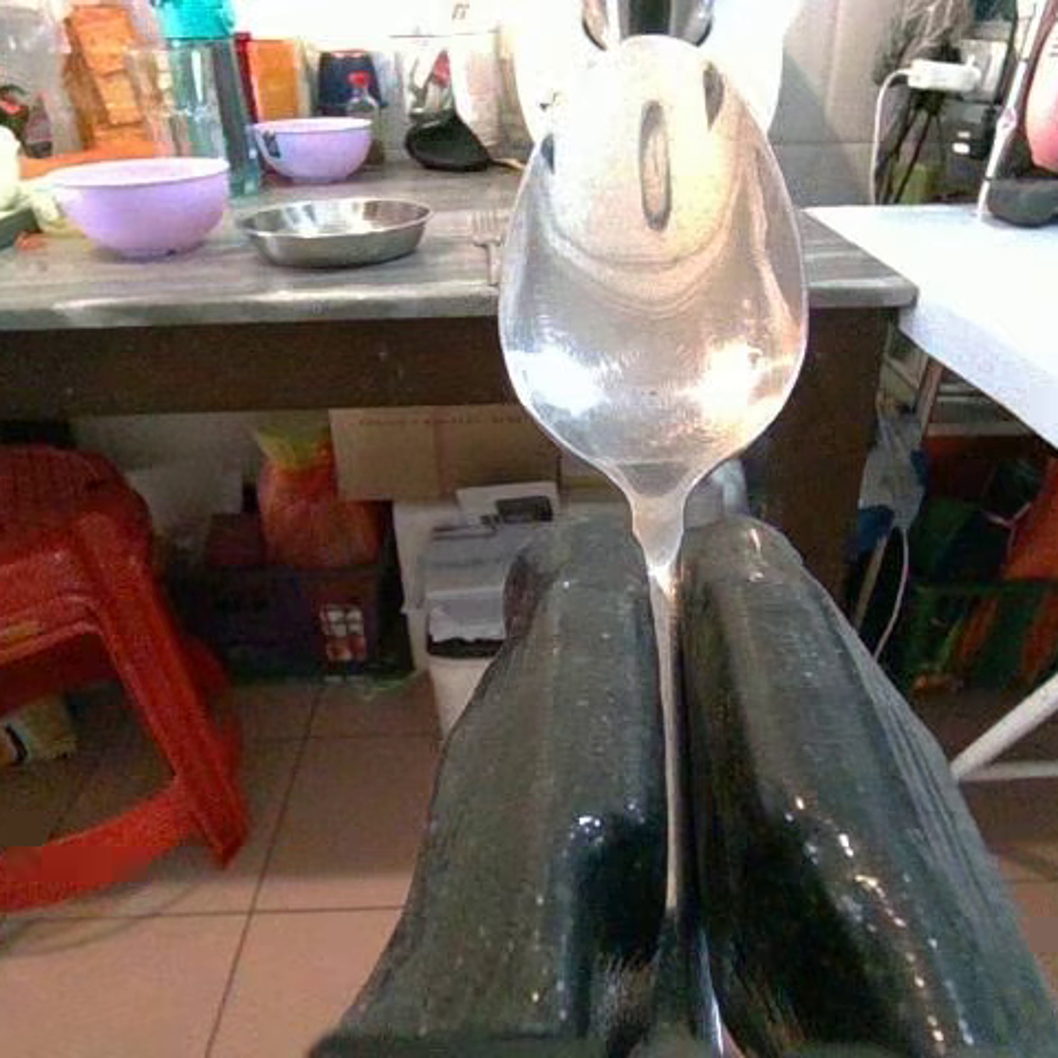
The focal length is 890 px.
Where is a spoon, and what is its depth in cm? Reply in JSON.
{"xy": [651, 309], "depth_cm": 11.3}
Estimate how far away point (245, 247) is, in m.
0.757
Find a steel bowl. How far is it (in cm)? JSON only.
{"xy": [289, 241], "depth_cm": 66.9}
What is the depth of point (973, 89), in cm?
96.5
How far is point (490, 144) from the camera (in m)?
1.152
